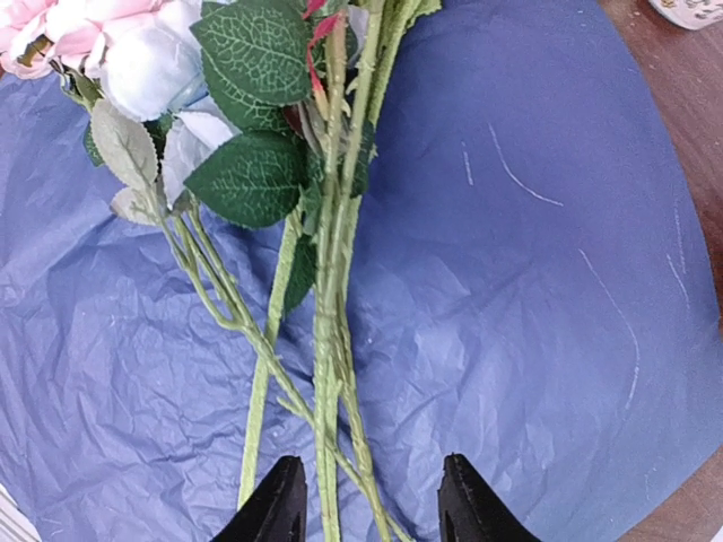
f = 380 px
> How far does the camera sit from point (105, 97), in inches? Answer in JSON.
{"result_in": 4.1}
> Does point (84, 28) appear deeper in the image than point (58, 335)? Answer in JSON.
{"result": false}
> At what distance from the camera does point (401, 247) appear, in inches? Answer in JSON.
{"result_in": 7.0}
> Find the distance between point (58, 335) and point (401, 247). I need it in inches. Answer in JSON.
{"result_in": 8.0}
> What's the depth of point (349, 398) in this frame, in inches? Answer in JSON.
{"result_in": 6.4}
